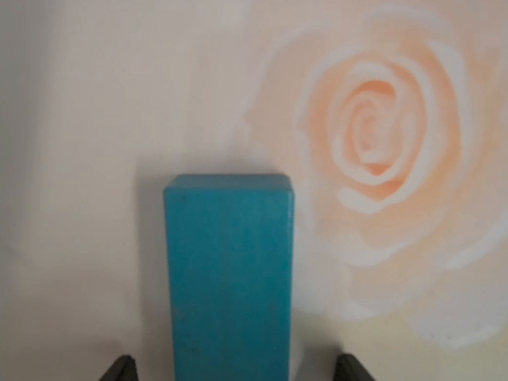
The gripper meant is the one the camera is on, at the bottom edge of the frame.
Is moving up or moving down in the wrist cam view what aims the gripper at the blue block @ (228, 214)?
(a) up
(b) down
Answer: a
